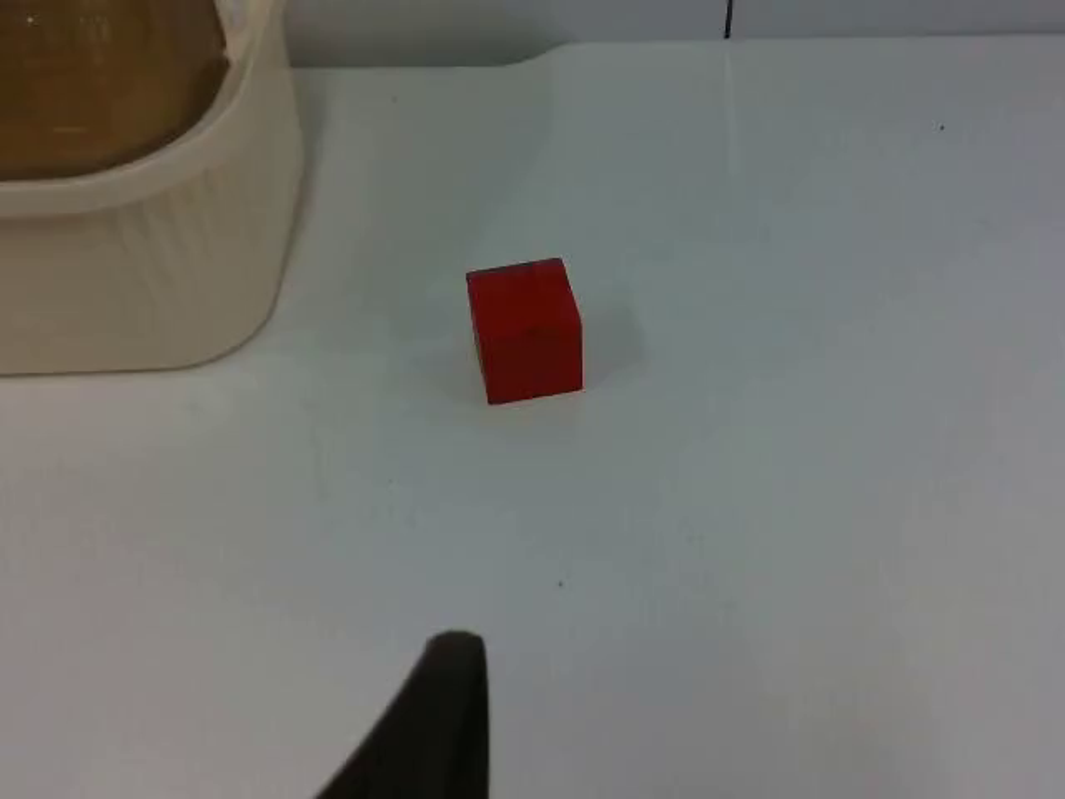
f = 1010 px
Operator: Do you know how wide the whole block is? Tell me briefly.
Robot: 1.9 inches wide.
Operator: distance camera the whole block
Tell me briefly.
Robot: The camera is 18.6 inches from the whole block.
